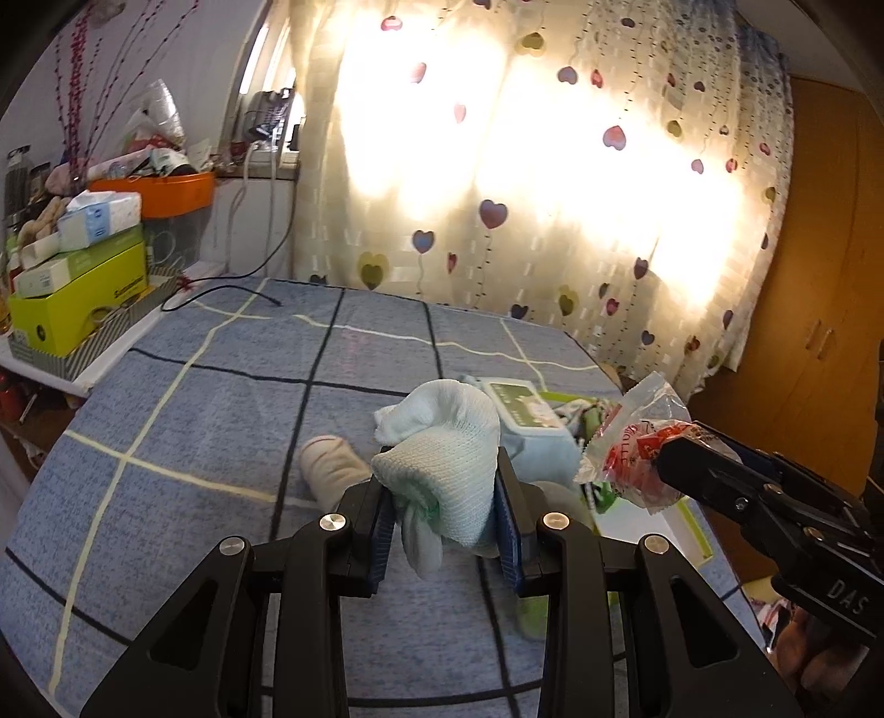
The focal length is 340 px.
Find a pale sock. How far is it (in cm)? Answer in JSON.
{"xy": [442, 464], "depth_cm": 8.9}
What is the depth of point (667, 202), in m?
0.692
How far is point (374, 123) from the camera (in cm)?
50.6
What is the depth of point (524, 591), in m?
0.065
